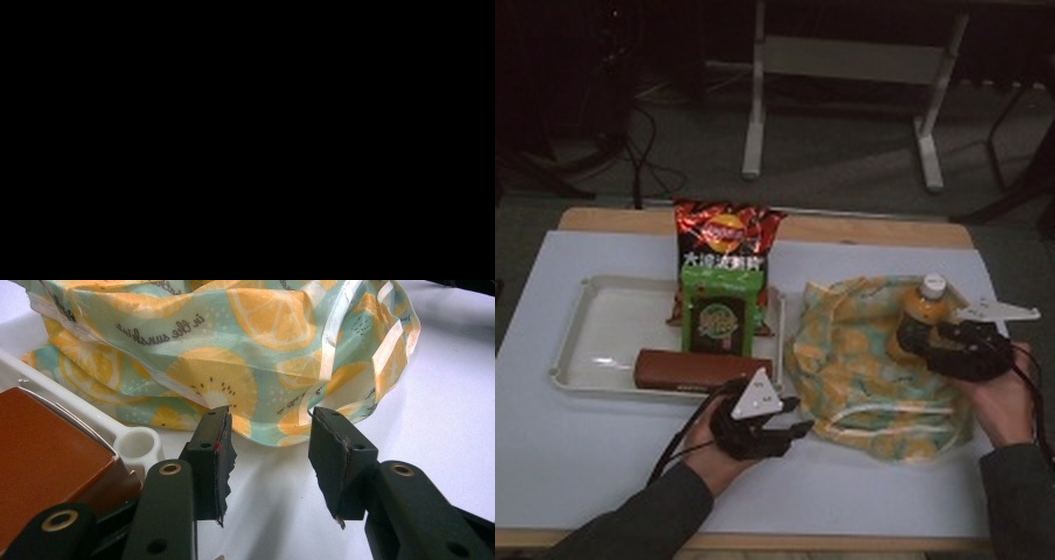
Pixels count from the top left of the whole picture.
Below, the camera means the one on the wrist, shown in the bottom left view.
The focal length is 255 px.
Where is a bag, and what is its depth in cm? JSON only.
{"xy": [234, 351], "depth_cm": 9.4}
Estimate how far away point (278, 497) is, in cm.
12.3
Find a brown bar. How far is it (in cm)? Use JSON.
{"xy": [47, 449], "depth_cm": 6.0}
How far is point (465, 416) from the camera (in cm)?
16.9
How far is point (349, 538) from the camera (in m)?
0.112
